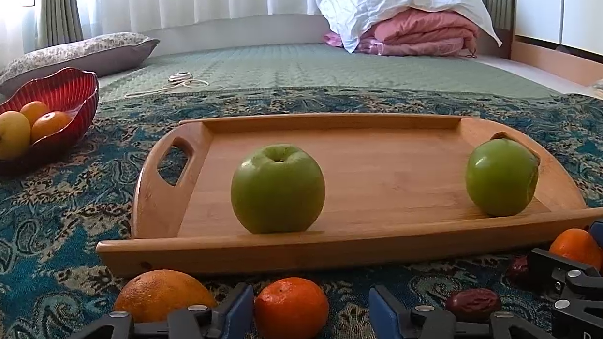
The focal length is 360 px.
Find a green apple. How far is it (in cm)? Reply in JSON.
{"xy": [278, 186], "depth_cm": 20.1}
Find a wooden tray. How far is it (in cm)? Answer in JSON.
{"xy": [396, 198], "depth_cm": 28.0}
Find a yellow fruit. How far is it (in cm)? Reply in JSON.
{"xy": [7, 136], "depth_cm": 32.4}
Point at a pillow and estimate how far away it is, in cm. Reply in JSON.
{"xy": [109, 53], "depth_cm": 109.7}
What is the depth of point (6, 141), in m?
0.323
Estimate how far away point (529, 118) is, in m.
0.520
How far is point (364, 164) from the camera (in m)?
0.335
